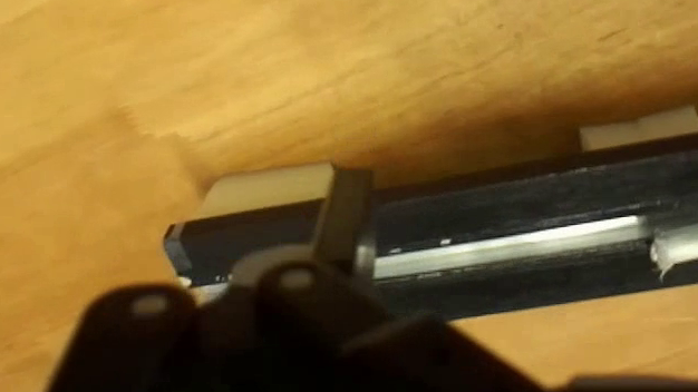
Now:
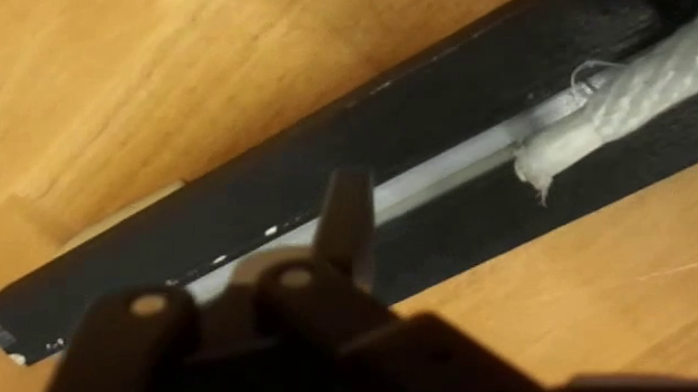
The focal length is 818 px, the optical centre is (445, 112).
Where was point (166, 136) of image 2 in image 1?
[332, 127]
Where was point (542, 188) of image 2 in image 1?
[664, 269]
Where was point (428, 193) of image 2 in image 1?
[563, 249]
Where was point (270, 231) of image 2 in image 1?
[443, 243]
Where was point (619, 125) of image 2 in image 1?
out of view
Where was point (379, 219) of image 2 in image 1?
[527, 256]
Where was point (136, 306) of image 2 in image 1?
on the gripper
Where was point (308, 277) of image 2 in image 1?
on the gripper
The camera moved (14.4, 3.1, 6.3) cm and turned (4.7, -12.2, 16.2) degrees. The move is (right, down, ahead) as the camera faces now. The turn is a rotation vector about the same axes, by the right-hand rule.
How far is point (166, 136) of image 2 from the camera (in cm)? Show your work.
Match in image 1: (332, 127)
Lens distortion: small
Corrected for the turn = (332, 127) rotated by (-4.7, 12.2, -16.2) degrees = (523, 200)
Parallax in x = 523 − 166 = 357 px
Pixels from centre = 523 − 445 = 78 px
Depth = (focal length × move right − pixels from centre × move ahead) / parallax = (818 × 14.4 − 78 × 6.3) / 357 = (11779.2 − 491.4) / 357 = 11287.8 / 357 = 31.6 cm
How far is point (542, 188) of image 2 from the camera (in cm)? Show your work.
Match in image 1: (664, 269)
Lens distortion: small
Corrected for the turn = (664, 269) rotated by (-4.7, 12.2, -16.2) degrees = (919, 255)
Parallax in x = 919 − 542 = 377 px
Pixels from centre = 919 − 445 = 474 px
Depth = (focal length × move right − pixels from centre × move ahead) / parallax = (818 × 14.4 − 474 × 6.3) / 377 = (11779.2 − 2986.2) / 377 = 8793 / 377 = 23.3 cm
